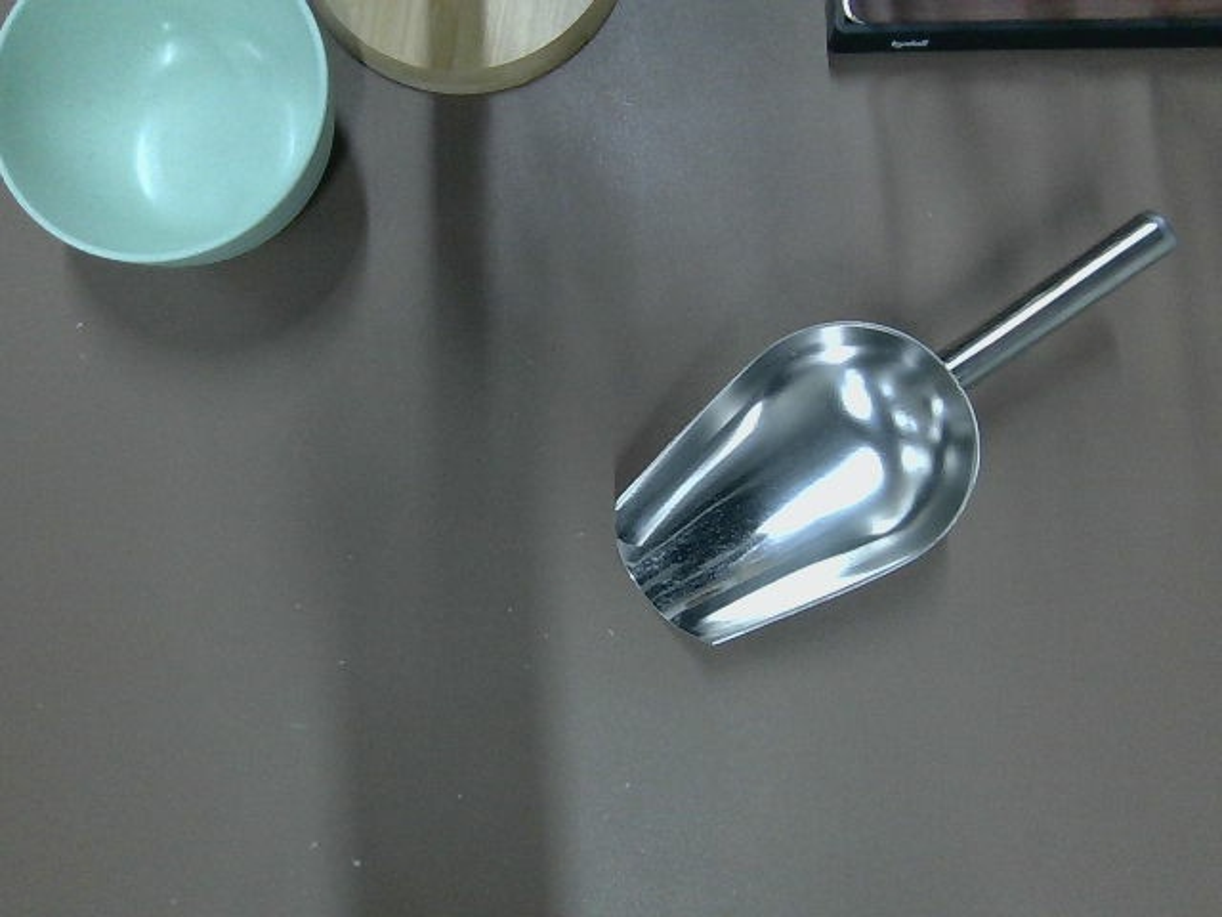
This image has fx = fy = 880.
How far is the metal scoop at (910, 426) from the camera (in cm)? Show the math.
Physical size ≈ 8.1 cm
Endpoints: (864, 323), (953, 522)
Apparent size = sqrt((953 - 864)^2 + (522 - 323)^2) = 218 px
Depth = focal length * physical size / apparent size = 880 * 8.1 / 218 = 32.7 cm
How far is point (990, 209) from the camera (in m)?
0.376
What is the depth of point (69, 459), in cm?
38.4
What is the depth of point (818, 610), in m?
0.366
